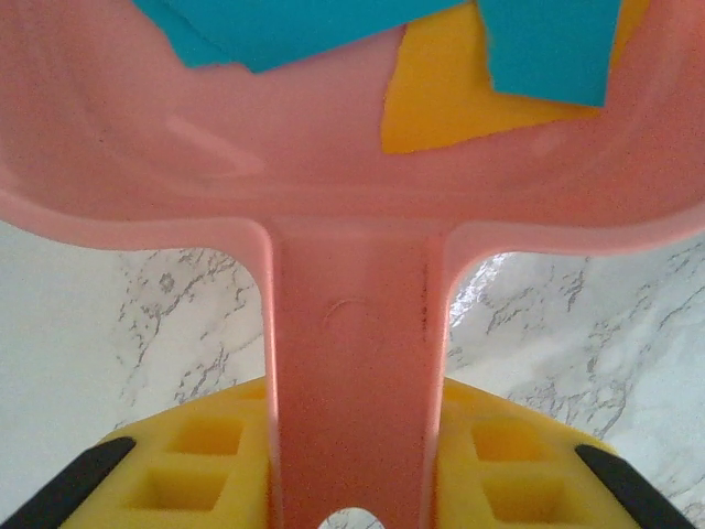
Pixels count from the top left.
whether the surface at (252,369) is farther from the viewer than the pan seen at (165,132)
yes
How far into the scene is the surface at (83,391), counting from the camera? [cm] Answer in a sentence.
The surface at (83,391) has a depth from the camera of 13.2 cm.
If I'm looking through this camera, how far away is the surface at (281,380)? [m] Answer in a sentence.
From the viewpoint of this photo, the surface at (281,380) is 0.060 m away.
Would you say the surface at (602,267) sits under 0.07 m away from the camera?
no
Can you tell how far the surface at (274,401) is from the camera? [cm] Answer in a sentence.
Relative to the camera, the surface at (274,401) sits at a depth of 6.1 cm.
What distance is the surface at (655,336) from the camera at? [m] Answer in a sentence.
From where the picture was taken, the surface at (655,336) is about 0.128 m away.
